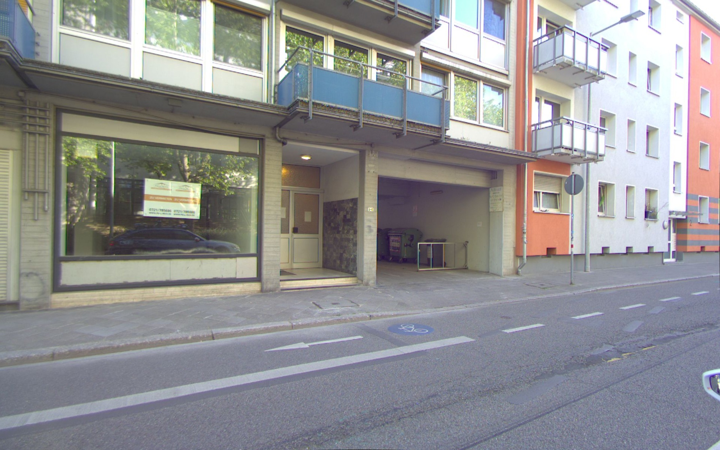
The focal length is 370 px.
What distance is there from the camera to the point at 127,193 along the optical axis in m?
18.7

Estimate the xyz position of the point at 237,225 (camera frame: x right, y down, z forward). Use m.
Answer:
(-3.31, -0.04, 9.75)

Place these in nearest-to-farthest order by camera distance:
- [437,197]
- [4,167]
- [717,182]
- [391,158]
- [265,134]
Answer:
[4,167] < [265,134] < [391,158] < [437,197] < [717,182]

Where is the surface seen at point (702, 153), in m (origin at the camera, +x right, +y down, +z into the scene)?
(18.46, -3.85, 20.08)

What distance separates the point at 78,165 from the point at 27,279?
228 inches

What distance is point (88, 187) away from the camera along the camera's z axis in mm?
10811

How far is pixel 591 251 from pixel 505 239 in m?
5.27

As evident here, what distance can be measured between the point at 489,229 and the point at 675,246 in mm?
13474

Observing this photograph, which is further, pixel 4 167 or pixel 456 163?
pixel 456 163

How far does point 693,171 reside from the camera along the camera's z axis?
19379 millimetres

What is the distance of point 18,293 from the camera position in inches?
241

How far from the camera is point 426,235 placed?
50.9 feet

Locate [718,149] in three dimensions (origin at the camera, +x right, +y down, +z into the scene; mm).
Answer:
(20411, -4301, 21179)

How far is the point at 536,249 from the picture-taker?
12755mm

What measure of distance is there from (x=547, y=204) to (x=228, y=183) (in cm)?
1151

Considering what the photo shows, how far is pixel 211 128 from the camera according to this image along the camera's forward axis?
7.67m

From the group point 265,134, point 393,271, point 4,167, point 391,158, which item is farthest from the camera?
point 393,271

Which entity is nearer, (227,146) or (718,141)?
(227,146)

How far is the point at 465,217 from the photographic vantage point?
1364 centimetres

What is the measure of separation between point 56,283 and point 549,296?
10.3m

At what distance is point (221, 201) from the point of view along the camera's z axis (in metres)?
12.2

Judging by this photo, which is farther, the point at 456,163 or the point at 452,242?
the point at 452,242

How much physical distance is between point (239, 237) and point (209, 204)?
6.84 metres
